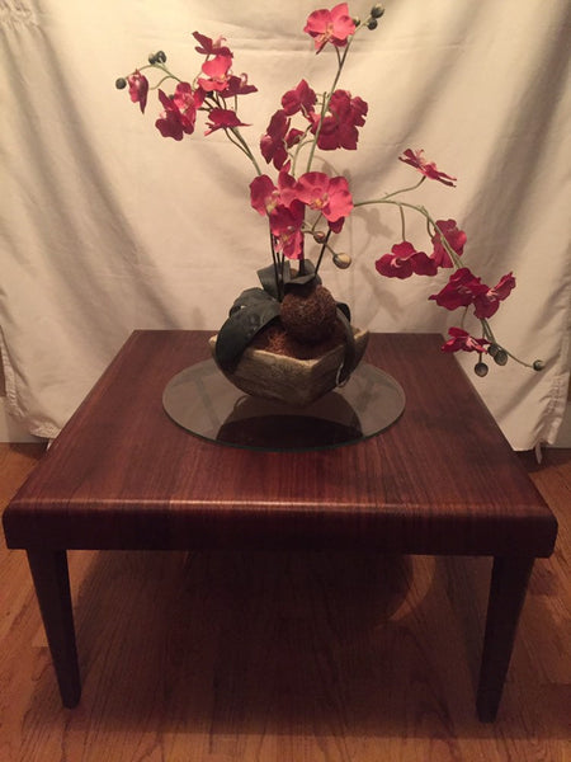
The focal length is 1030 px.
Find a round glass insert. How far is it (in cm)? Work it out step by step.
Position in the image: (282, 421)
Edges: (165, 408), (401, 413)
Size in the image = √((401 − 165)² + (413 − 408)²) = 236 px
True size ≈ 38.8 cm
Depth = focal length × true size ÷ size in the image = 1030 × 38.8 ÷ 236 = 169.3 cm
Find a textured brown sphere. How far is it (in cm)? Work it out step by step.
Position in the image: (308, 314)
Edges: (302, 287), (316, 343)
Size in the image = √((316 − 302)² + (343 − 287)²) = 58 px
True size ≈ 8.8 cm
Depth = focal length × true size ÷ size in the image = 1030 × 8.8 ÷ 58 = 156.3 cm
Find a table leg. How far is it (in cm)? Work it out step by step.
Position in the image: (501, 629)
Edges: (484, 721), (514, 556)
Size in the image = √((514 − 484)² + (721 − 556)²) = 168 px
True size ≈ 25.5 cm
Depth = focal length × true size ÷ size in the image = 1030 × 25.5 ÷ 168 = 156.3 cm
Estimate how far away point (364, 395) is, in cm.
175.6
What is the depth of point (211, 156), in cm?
205.7
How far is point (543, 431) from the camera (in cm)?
228.8
